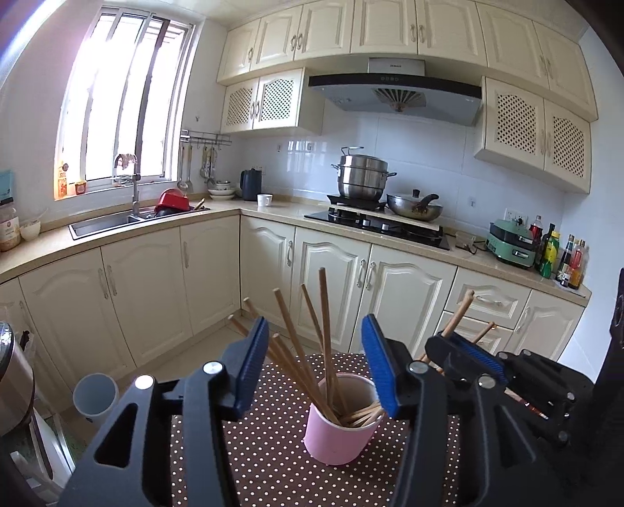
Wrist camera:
[request] Work out how far pixel (x=181, y=117) is from the camera's viewpoint.
[reply] 1.38 m
[request] In this picture, how far from the camera is pixel (x=116, y=206)?
[reply] 1.19 m
[request] Estimate the camera's range to pixel (x=478, y=177).
[reply] 1.22 m
[request] So how far away from us is pixel (x=239, y=241) in this picture?
[reply] 1.56 m
